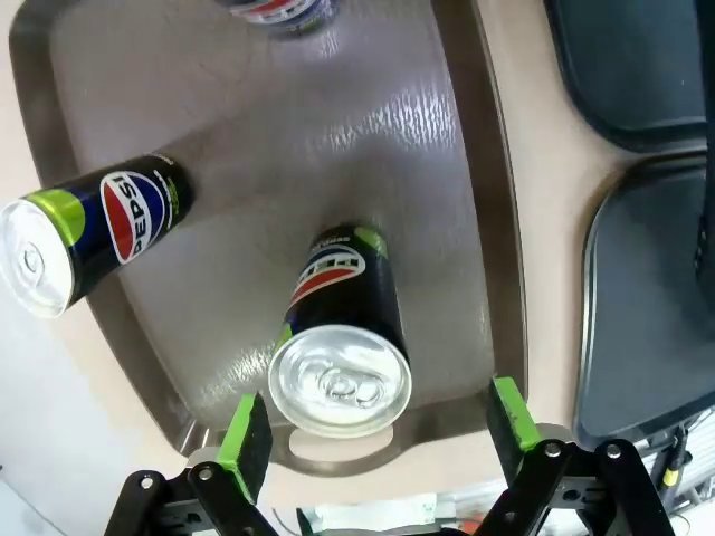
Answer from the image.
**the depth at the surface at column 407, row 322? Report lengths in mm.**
266mm, roughly.

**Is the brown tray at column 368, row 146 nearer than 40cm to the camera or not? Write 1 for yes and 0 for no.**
1

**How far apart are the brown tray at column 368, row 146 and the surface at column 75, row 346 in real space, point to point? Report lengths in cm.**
roughly 30.3cm

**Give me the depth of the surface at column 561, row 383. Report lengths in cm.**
Its depth is about 28.7cm.

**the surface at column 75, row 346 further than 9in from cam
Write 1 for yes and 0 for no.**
1

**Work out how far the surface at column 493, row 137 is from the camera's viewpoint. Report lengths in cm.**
I'd estimate 20.0cm.

